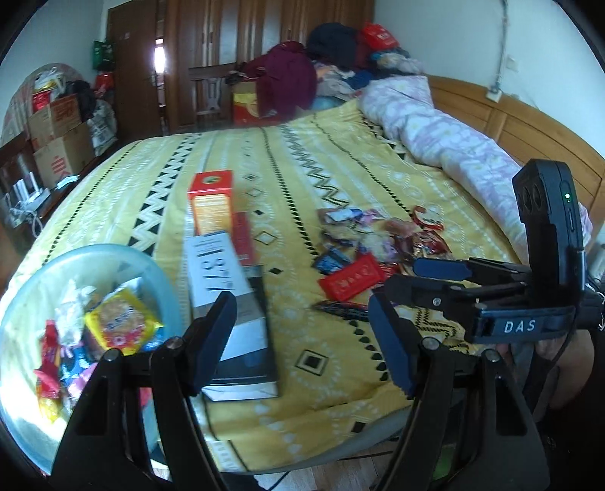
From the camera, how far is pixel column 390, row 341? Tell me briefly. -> Pixel column 390, row 341 appears at a camera distance of 3.2 in.
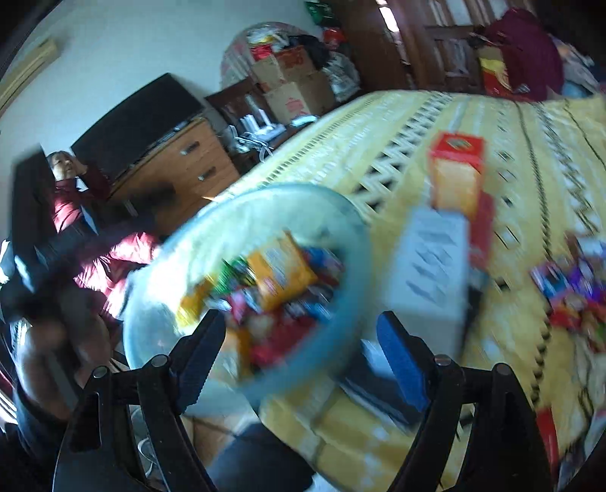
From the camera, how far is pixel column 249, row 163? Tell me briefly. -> Pixel column 249, row 163 appears at a camera distance of 54.0 in.
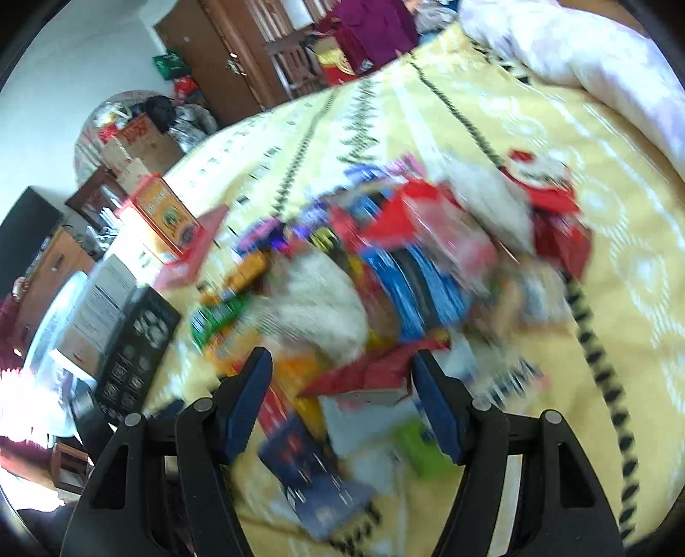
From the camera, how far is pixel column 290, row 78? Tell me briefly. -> Pixel column 290, row 78 appears at a camera distance of 56.4 in.
